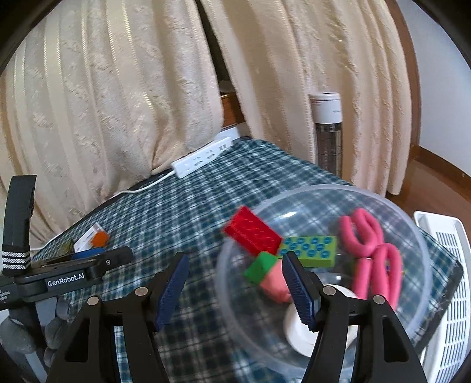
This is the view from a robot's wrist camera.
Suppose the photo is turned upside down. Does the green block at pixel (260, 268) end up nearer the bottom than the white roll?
yes

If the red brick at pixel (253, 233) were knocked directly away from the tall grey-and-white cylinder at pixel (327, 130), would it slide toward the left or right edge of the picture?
left

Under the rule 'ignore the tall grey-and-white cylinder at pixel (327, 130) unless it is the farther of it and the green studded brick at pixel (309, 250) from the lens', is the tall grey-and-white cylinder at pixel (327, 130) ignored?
no

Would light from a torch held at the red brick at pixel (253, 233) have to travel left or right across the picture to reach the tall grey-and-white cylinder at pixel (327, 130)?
right

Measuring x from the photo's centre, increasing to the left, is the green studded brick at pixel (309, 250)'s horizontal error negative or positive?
negative

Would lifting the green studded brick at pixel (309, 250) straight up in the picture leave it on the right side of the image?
yes

